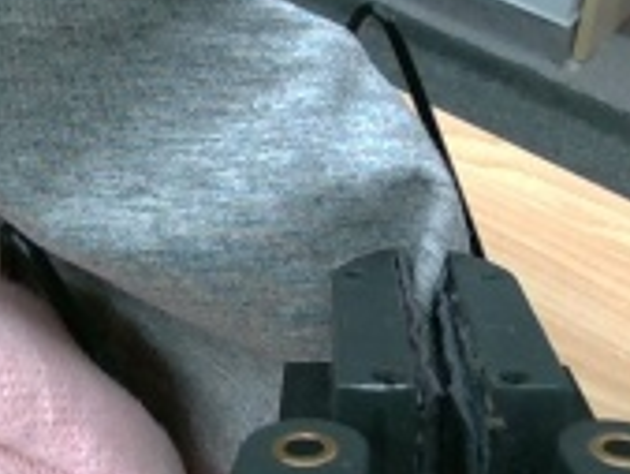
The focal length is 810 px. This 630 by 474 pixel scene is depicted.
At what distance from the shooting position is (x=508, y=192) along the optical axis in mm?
391

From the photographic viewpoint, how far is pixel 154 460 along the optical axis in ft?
0.370

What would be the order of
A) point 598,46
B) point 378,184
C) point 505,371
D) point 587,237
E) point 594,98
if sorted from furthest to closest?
point 598,46, point 594,98, point 587,237, point 378,184, point 505,371

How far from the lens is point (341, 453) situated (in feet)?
0.224

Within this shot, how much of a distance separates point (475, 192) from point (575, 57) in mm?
1147

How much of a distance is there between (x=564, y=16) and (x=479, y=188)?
1.125 metres

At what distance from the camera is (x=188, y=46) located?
11.0cm

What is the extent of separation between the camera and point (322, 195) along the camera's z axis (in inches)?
4.29

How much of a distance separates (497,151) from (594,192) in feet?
0.174

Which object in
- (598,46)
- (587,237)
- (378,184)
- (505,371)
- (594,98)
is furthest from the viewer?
(598,46)

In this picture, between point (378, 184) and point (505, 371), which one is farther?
point (378, 184)

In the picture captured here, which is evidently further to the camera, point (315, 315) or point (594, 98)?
point (594, 98)

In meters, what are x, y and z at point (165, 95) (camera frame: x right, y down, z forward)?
(-0.020, -0.019, 0.111)

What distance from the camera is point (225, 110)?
0.371ft

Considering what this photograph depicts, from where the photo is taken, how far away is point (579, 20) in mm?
1388

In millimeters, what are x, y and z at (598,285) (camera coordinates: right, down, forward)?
(124, 21, 349)

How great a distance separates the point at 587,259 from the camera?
0.360m

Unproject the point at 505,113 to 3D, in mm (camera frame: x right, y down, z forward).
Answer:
(321, -206, 1357)

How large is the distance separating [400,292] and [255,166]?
28 mm

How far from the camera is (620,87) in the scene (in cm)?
138.8

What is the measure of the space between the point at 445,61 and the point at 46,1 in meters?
1.416

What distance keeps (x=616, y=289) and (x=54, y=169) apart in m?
0.290

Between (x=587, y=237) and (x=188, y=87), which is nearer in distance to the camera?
(x=188, y=87)
